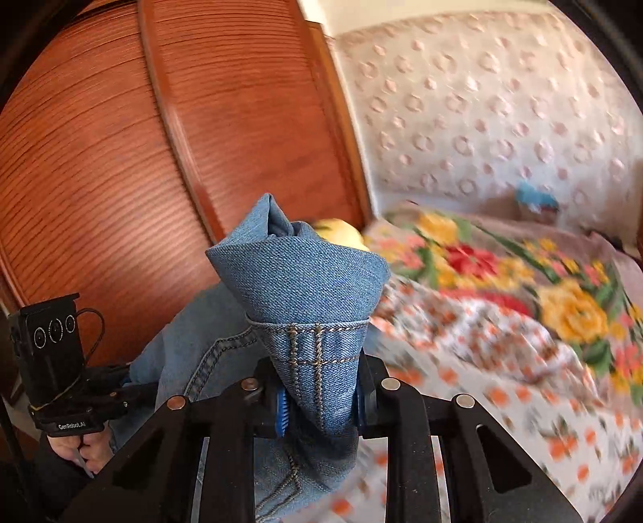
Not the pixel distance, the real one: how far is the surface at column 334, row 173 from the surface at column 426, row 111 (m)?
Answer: 1.032 m.
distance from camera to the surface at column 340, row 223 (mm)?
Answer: 893 mm.
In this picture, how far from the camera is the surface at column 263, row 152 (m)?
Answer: 0.735 m.
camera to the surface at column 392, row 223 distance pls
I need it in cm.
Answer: 112.6 cm.
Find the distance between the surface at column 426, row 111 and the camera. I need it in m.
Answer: 1.342 m.
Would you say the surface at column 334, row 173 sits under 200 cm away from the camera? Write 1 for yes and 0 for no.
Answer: 1
